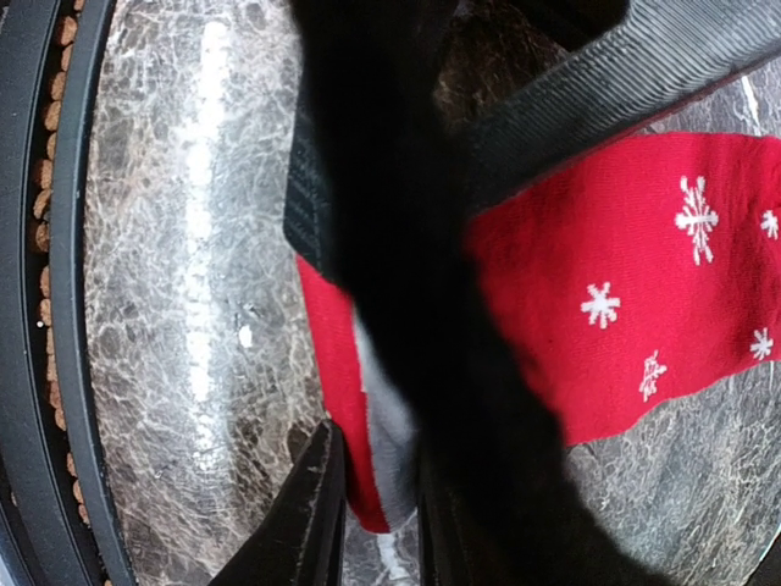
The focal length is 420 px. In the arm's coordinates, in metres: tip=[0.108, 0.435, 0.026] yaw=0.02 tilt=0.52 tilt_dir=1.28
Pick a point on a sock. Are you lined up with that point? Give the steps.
Sock: at (635, 293)
Where the gripper would land: (380, 435)
Error right in the image ≈ 0.067 m
Error up in the image ≈ 0.028 m
Image right, in the arm's axes = (cos(yaw), sin(yaw)) = (cos(0.02), sin(0.02)) = (1.000, 0.020)
Image up, in the arm's axes = (-sin(yaw), cos(yaw)) = (-0.020, 1.000)
Move = error right × image right + error up × image up = 0.067 × (1.000, 0.020) + 0.028 × (-0.020, 1.000) = (0.066, 0.029) m
New position = tip + move = (0.108, 0.435) + (0.066, 0.029) = (0.174, 0.464) m
Length of the move = √(0.066² + 0.029²) = 0.072 m
Lined up (within 0.02 m)? 0.072 ≥ 0.02, so no
